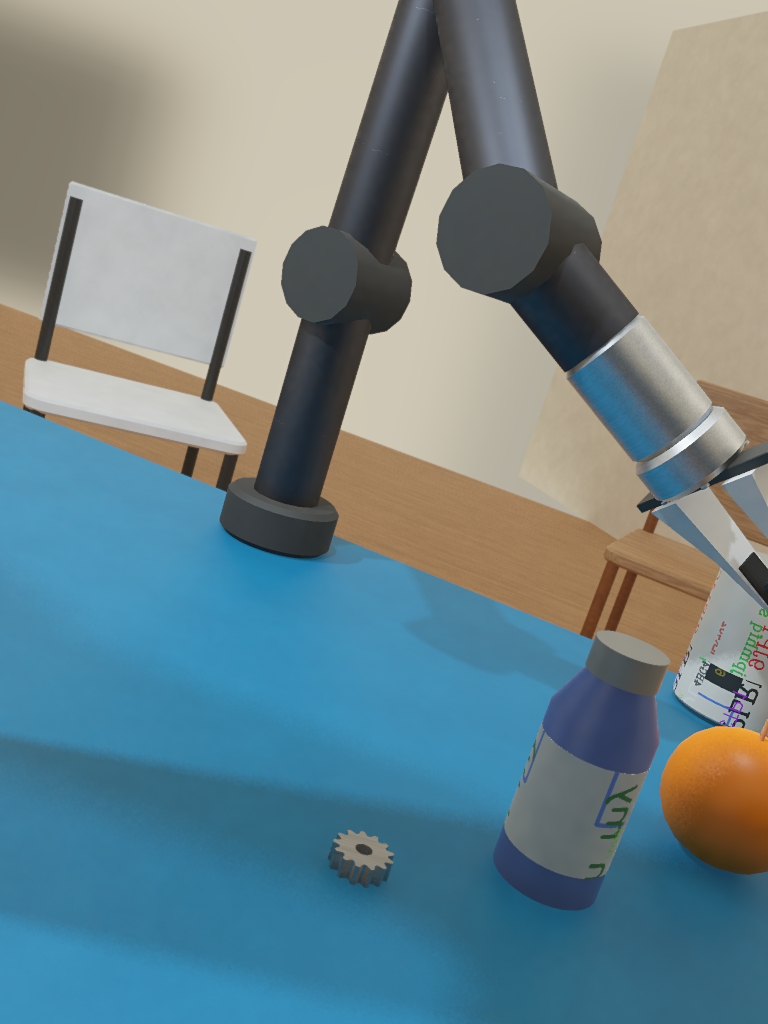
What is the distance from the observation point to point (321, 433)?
709 mm

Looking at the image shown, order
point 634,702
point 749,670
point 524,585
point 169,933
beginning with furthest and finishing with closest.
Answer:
point 524,585
point 749,670
point 634,702
point 169,933

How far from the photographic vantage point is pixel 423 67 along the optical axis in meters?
0.646

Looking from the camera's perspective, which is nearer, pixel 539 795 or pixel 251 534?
pixel 539 795

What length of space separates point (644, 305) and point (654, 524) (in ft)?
9.120

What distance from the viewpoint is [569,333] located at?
1.691 ft

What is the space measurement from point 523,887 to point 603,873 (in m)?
0.033

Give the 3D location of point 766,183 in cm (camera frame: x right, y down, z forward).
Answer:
(166.9, -143.3, 426.8)

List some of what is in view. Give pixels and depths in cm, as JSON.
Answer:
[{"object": "bottle", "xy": [584, 775], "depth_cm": 37.4}]

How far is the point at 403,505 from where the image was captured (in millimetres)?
4035

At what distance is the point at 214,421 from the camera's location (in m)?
2.107

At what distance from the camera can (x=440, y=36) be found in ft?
1.967

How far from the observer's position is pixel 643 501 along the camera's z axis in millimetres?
583

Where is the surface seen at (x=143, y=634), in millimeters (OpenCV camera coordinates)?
(-126, 64, 514)

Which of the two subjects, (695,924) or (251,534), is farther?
(251,534)

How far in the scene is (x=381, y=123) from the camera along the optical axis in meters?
0.656

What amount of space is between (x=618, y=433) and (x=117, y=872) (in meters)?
0.339

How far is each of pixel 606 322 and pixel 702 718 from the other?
0.289 m
